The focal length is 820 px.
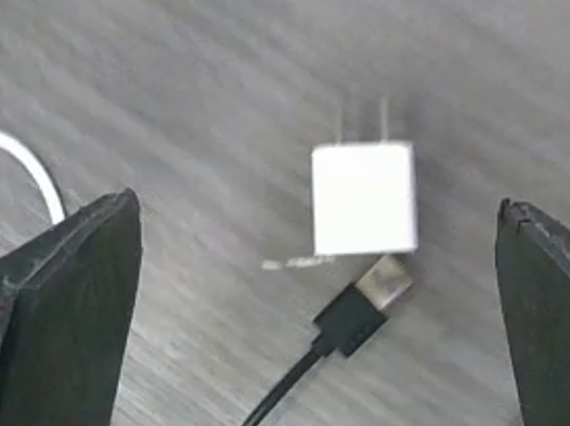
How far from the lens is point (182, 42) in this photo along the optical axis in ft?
0.83

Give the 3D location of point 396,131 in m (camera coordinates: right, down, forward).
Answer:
(0.033, -0.024, 0.240)

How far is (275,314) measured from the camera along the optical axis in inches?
9.57

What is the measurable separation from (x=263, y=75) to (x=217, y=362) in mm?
86

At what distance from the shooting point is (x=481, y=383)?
0.23 m

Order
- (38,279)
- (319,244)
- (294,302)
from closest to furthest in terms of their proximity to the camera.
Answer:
(38,279)
(319,244)
(294,302)

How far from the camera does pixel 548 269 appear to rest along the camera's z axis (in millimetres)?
114

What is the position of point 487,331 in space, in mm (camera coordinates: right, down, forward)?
(58, 33, 233)

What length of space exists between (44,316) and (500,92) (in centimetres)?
16.7

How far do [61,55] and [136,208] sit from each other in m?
0.13

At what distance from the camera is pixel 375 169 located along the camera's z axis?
21.5 centimetres

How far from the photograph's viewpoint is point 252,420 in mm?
235

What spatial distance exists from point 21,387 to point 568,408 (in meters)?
0.07

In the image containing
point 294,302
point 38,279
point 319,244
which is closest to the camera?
point 38,279

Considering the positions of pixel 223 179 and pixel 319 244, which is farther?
pixel 223 179

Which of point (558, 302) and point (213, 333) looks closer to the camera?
point (558, 302)

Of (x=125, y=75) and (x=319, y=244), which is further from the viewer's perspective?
(x=125, y=75)

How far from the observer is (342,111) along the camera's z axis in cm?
24.3

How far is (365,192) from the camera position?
21.5 centimetres

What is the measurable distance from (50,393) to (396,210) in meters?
0.12

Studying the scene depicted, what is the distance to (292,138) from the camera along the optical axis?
0.24 metres

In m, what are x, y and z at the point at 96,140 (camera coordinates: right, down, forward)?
(-0.058, -0.023, 0.256)
